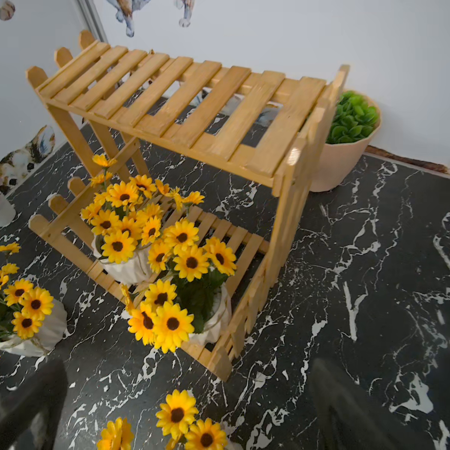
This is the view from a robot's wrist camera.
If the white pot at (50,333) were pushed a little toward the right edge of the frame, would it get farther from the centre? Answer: No.
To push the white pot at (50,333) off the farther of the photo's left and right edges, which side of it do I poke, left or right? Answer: Left.
